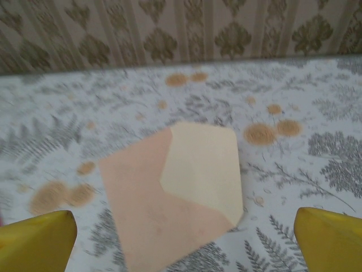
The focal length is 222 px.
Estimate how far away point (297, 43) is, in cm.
41.4
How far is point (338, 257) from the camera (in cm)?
7.0
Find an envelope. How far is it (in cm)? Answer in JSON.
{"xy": [153, 209], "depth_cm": 24.7}
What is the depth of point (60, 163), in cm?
30.3
